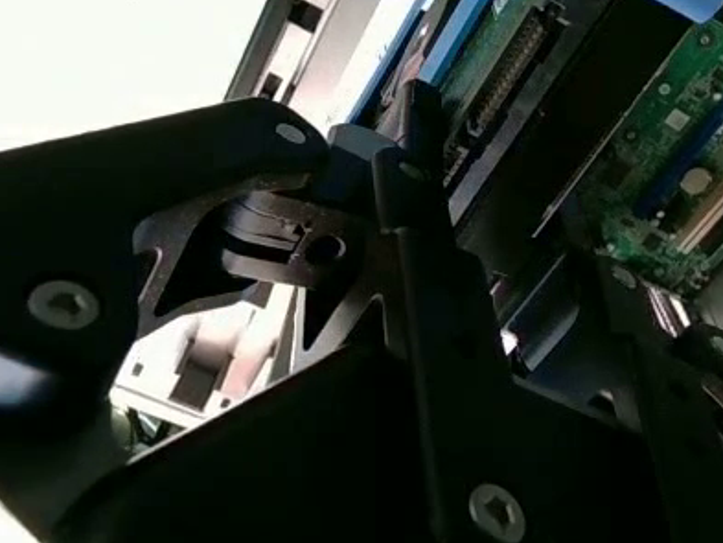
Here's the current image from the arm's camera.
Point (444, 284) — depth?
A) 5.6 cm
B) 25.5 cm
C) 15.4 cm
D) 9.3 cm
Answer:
D
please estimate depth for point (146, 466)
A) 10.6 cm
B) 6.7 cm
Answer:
B
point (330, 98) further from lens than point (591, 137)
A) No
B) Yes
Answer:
B
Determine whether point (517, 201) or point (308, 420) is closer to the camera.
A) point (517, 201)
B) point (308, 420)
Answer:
B
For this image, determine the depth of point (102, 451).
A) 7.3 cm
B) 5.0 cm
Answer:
A
